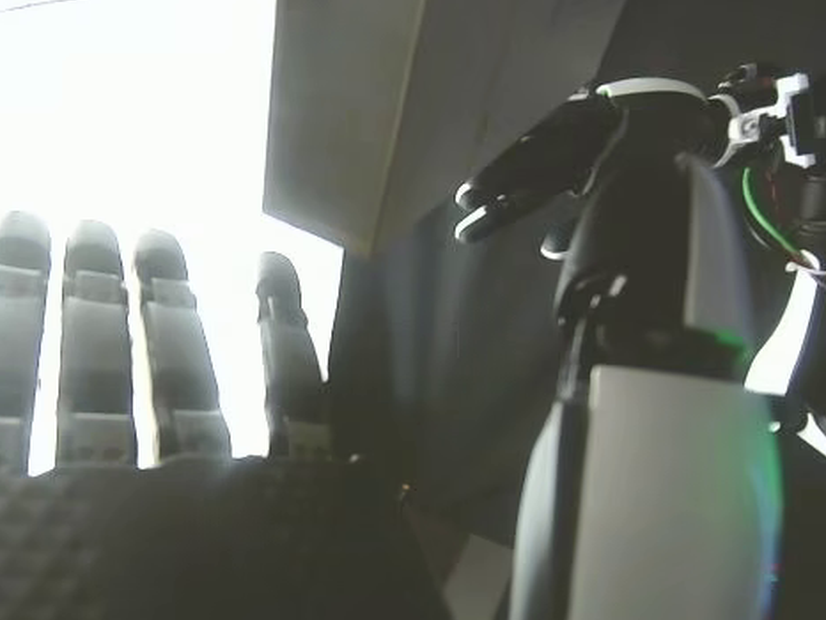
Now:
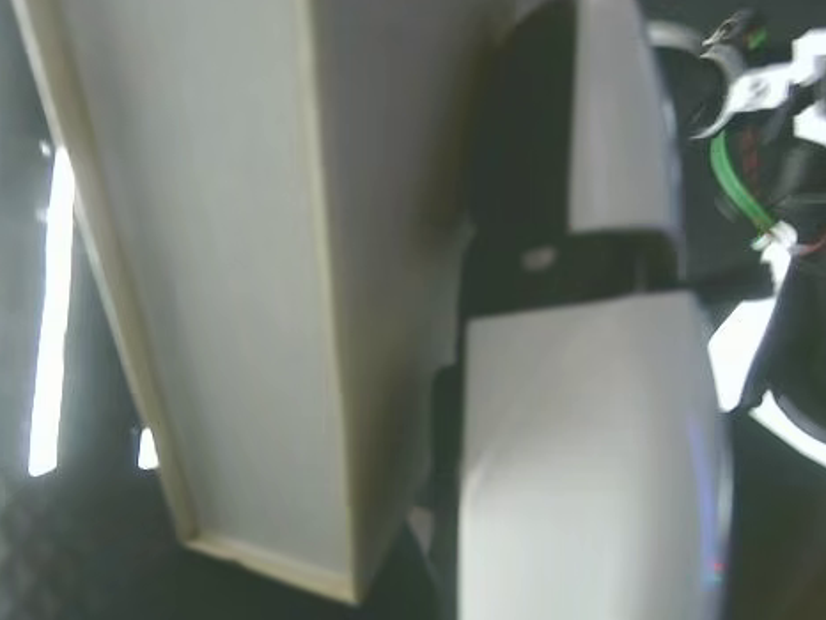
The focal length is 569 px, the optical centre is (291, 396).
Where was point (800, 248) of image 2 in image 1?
[823, 274]
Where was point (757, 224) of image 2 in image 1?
[788, 250]
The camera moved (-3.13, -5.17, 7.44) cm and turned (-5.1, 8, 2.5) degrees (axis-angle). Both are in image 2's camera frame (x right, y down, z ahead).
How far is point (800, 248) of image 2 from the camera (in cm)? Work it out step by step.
Match in image 1: (823, 274)
Lens distortion: too large to triangulate
Depth by eye ≈ 47.5 cm
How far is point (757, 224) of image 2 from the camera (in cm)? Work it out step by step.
Match in image 1: (788, 250)
Lens distortion: too large to triangulate
Depth by eye ≈ 48.0 cm
